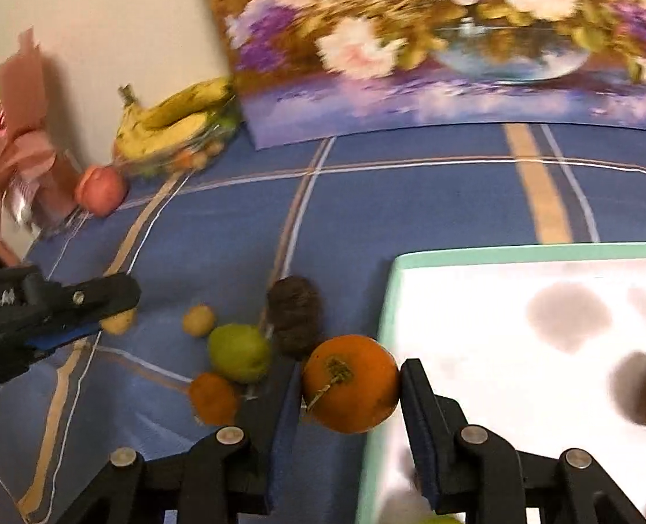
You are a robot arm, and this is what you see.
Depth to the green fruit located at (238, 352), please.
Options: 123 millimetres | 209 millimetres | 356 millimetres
209 millimetres
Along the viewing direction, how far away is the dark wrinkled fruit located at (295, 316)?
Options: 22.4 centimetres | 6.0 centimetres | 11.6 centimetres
22.4 centimetres
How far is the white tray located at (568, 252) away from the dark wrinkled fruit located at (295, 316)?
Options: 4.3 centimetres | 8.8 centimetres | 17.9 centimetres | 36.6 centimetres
17.9 centimetres
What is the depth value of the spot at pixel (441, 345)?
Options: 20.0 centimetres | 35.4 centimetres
20.0 centimetres
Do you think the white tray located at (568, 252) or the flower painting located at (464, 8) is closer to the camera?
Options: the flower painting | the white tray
the white tray
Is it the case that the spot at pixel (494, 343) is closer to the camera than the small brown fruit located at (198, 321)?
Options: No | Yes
Yes
